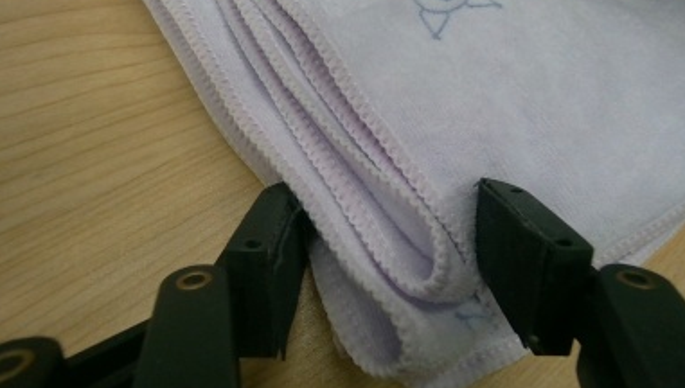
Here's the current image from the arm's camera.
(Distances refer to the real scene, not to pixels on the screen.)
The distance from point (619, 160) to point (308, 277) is 8.6cm.
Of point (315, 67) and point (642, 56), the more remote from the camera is point (642, 56).
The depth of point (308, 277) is 9.3cm.
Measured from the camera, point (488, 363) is 8.6cm away.
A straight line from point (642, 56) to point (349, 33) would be 9.7cm long.
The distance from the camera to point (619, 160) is 10.0cm.
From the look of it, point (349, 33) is 9.9cm from the camera.
